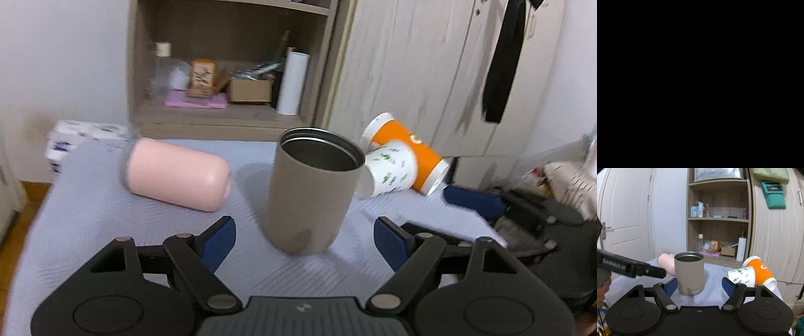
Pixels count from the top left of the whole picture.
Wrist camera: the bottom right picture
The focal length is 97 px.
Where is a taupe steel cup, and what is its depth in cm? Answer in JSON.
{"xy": [689, 273], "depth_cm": 22.1}
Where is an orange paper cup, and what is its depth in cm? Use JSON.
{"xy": [761, 273], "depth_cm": 25.4}
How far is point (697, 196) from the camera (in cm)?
78.7
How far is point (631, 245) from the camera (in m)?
1.06
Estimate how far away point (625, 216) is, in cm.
87.4
